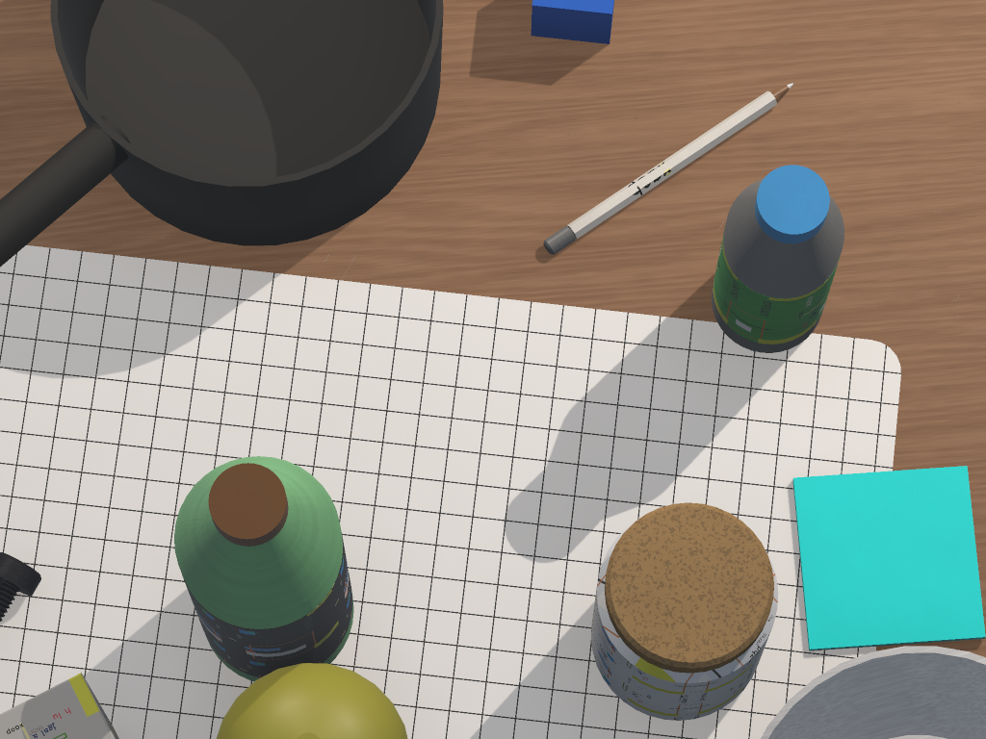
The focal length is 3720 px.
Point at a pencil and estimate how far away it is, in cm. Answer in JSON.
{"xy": [663, 169], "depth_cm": 167.9}
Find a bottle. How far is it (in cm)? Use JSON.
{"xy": [265, 566], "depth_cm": 145.6}
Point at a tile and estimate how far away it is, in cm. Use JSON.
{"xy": [888, 558], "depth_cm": 163.3}
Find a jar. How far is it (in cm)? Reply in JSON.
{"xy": [683, 611], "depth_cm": 151.3}
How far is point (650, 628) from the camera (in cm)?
151.1
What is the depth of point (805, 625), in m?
1.630
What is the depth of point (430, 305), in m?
1.668
